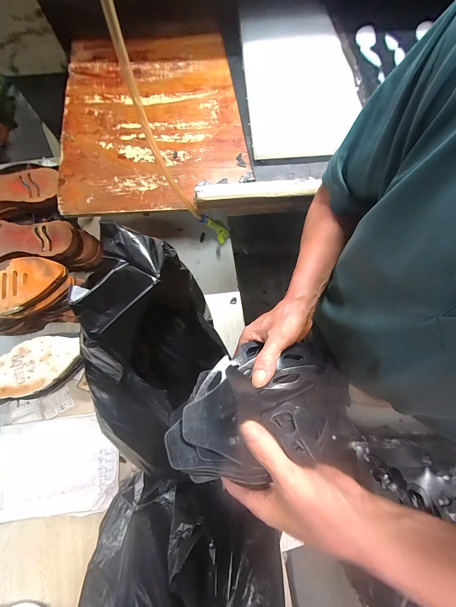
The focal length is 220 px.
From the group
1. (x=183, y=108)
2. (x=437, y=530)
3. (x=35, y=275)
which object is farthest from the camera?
(x=183, y=108)

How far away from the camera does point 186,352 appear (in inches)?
19.31

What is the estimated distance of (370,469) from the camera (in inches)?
33.55

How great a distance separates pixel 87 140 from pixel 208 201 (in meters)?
0.303

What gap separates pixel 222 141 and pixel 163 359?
489mm

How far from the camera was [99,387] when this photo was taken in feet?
0.989

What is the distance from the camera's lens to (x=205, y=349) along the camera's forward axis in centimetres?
50.0

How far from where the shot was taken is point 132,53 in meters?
0.551

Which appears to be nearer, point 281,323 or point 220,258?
point 281,323

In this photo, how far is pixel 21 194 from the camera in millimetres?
500

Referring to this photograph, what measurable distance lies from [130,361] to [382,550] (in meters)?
0.429

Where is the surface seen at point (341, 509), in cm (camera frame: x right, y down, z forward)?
(8.6, 15.7, 16.9)

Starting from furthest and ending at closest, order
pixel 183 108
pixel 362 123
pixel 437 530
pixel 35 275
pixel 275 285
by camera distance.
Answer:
pixel 275 285
pixel 183 108
pixel 35 275
pixel 362 123
pixel 437 530

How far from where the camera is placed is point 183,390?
1.540ft

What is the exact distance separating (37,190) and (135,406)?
54.1cm

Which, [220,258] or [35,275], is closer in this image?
[35,275]

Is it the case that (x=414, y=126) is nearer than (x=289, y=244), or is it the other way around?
(x=414, y=126)

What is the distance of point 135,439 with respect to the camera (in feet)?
1.072

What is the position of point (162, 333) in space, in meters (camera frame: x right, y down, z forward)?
(-0.142, 0.066, 0.482)

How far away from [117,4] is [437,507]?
1880 mm

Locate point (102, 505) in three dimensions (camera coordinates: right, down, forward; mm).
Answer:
(-276, 444, 487)

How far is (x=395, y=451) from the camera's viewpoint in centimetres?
89.0

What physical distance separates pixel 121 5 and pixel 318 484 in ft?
3.473
